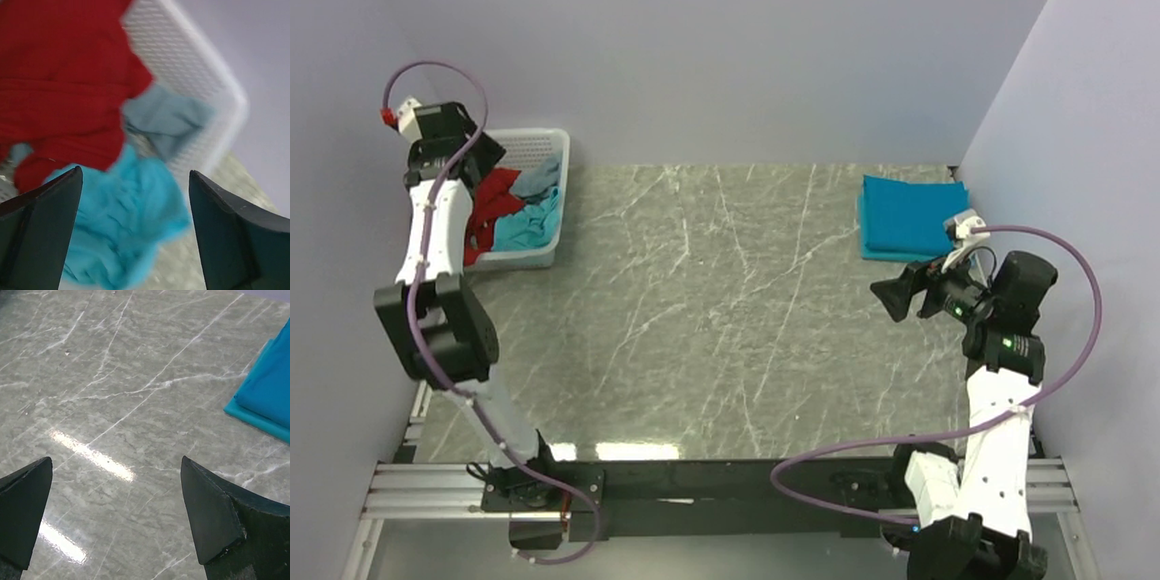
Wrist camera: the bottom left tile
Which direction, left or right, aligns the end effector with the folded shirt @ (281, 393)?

right

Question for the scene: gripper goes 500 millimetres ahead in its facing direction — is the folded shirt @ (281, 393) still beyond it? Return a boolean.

false

